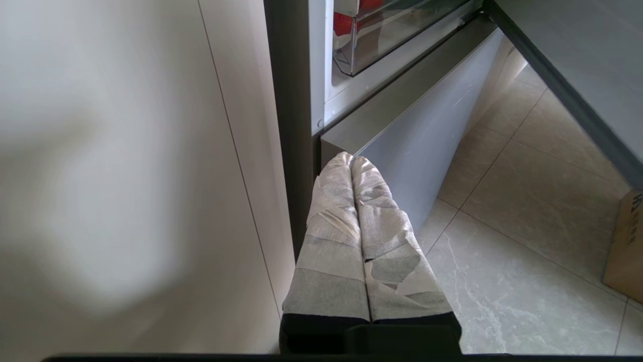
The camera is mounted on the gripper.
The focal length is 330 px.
Input: What distance is there between the spot at pixel column 275, row 119 and the spot at pixel column 169, row 213, in metres? Format: JSON
Output: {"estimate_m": 0.154}
Input: What distance is there between the spot at pixel column 134, row 72 and the spot at pixel column 284, row 42, in metres? Format: JSON
Output: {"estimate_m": 0.163}
Input: What distance is there between the spot at pixel column 532, row 170 and the spot at pixel column 500, row 316, in metres? Format: JSON
Output: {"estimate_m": 0.745}
Input: How much further from the lens than the spot at pixel column 500, row 316 is the spot at pixel column 532, row 170, in metres? Format: JSON
Output: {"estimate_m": 0.409}
